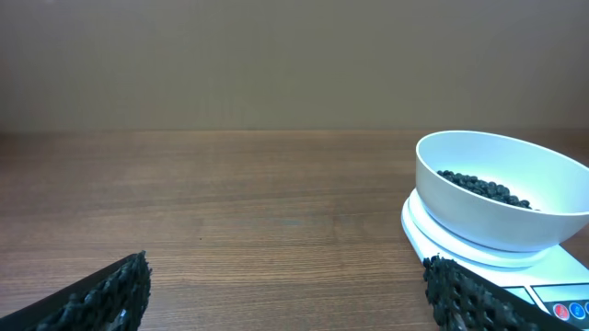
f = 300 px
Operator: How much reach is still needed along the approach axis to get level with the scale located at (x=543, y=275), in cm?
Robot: about 13.5 cm
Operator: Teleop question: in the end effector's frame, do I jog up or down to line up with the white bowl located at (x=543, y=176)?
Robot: down
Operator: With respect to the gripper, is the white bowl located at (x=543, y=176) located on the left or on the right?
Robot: right
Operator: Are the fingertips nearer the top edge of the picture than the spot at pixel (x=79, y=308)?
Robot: yes
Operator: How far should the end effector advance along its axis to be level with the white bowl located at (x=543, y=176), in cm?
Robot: about 22.3 cm
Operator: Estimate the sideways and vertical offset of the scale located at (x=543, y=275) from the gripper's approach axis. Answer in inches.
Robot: right: 9.2 in and down: 5.6 in
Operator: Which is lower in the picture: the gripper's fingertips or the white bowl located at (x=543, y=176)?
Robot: the gripper's fingertips
